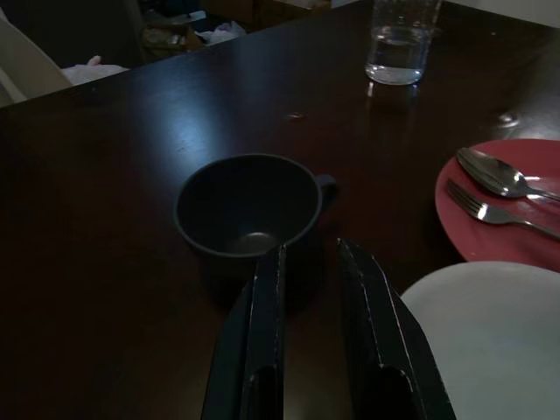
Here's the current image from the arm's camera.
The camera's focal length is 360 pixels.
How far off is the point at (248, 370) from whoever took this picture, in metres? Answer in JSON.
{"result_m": 0.065}
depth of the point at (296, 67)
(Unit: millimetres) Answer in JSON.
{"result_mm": 511}
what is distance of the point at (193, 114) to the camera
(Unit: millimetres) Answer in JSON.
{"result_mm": 434}
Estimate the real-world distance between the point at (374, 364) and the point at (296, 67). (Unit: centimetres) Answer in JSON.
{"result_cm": 50.1}
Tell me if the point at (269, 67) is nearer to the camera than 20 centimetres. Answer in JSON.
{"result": false}
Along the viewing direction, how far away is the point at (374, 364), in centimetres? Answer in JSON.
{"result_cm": 6.6}
